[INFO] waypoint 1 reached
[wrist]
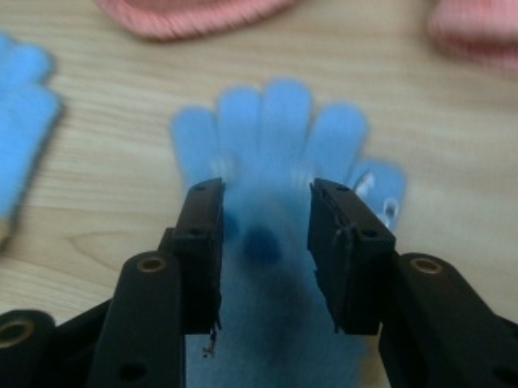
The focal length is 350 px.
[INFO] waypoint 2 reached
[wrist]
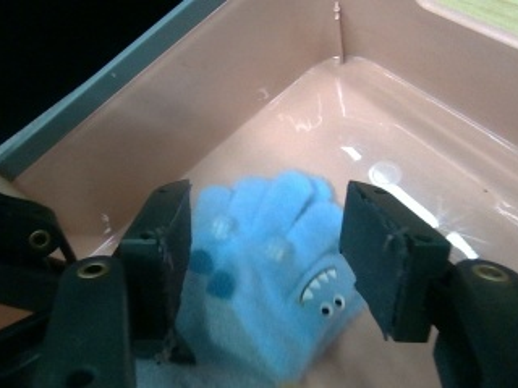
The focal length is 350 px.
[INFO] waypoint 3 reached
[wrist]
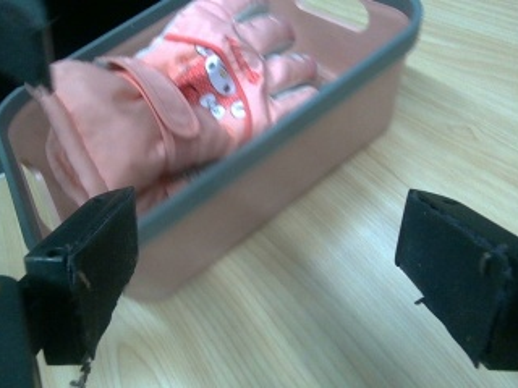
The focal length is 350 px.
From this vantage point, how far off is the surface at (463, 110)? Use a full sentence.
The surface at (463, 110) appears at a camera distance of 10.9 inches.

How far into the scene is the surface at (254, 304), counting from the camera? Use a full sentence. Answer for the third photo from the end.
The distance between the lens and the surface at (254, 304) is 3.8 inches.

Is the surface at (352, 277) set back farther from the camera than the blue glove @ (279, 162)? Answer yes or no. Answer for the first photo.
No.

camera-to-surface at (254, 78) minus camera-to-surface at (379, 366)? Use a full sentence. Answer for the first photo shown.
Along the optical axis, the surface at (254, 78) is offset behind the surface at (379, 366) by 2.4 inches.

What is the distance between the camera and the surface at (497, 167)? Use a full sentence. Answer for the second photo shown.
The surface at (497, 167) is at a depth of 6.9 inches.

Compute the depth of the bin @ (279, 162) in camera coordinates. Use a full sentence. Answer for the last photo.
The depth at the bin @ (279, 162) is 8.2 inches.

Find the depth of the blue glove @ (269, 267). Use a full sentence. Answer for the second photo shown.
The estimated depth of the blue glove @ (269, 267) from the camera is 6.3 inches.

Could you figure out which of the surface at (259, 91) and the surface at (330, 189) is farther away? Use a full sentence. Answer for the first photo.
Of the pair the surface at (259, 91) and the surface at (330, 189), the one farther out is the surface at (259, 91).

